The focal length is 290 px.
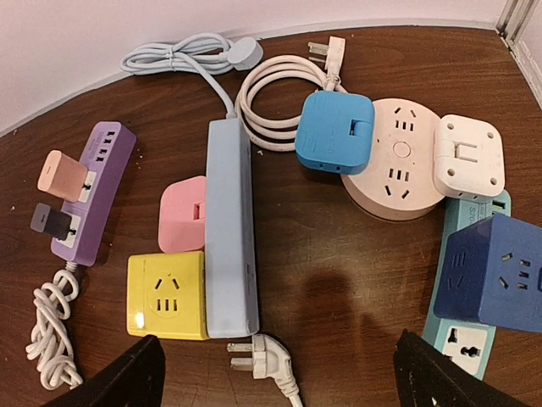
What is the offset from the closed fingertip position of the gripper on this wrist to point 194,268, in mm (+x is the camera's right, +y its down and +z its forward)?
(-54, -11, 86)

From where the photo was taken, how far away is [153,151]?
0.290 m

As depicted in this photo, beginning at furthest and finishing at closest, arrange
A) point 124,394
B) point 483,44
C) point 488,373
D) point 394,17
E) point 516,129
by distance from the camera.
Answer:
point 394,17, point 483,44, point 516,129, point 488,373, point 124,394

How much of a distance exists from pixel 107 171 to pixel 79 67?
23.0 cm

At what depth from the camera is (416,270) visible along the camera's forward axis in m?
0.206

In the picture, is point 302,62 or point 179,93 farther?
point 179,93

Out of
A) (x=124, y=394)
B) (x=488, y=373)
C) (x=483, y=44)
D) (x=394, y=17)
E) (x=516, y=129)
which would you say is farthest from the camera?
(x=394, y=17)

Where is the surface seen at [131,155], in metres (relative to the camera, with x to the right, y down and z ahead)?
(-0.163, -0.052, 0.296)

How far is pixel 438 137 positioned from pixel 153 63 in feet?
1.071

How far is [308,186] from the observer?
0.245 meters

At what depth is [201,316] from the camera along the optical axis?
167 millimetres

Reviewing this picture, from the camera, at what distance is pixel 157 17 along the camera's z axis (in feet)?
0.964

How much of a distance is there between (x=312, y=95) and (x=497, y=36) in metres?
0.307

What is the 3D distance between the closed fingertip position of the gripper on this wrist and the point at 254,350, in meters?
0.105

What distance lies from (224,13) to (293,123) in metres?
0.190

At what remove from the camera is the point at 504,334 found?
0.171 meters

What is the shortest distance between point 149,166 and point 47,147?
23.4 centimetres

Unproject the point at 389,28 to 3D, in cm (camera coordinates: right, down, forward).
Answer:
(14.0, -21.1, 28.8)

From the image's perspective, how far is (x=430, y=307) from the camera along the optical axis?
7.56 inches

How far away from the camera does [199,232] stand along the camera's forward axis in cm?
22.2

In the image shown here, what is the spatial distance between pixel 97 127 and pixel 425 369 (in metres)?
0.357

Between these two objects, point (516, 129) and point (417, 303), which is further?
point (516, 129)

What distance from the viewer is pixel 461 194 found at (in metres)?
0.179

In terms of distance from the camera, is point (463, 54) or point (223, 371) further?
point (463, 54)

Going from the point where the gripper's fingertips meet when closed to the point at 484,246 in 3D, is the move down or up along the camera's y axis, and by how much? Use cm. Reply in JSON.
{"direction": "up", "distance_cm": 3.1}

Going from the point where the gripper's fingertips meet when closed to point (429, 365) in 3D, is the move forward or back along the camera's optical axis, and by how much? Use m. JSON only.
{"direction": "back", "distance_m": 0.025}

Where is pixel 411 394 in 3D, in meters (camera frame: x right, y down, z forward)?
(0.047, 0.066, 0.076)
